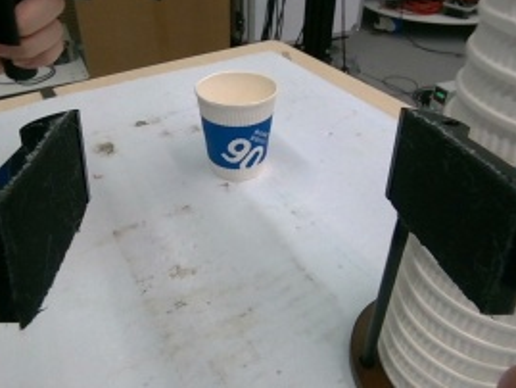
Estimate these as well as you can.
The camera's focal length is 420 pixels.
Figure out the length of the lone paper cup. (in centimetres)
Around 10.7 centimeters, longest side.
In this image, is the lone paper cup narrower than 8.8 centimeters?
yes
Range to the lone paper cup (centimetres)?
Looks like 38.2 centimeters.
